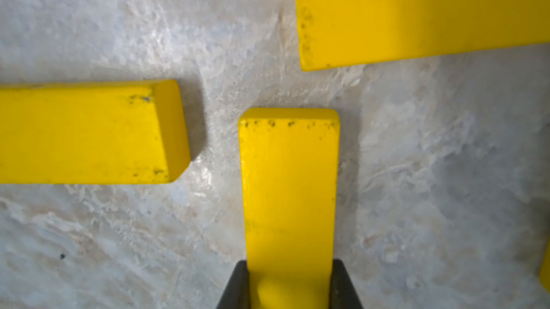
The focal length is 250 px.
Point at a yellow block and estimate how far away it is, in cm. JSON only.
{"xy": [75, 132], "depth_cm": 7.4}
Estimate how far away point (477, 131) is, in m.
0.08
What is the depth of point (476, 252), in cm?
9.9
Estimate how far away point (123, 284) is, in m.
0.11
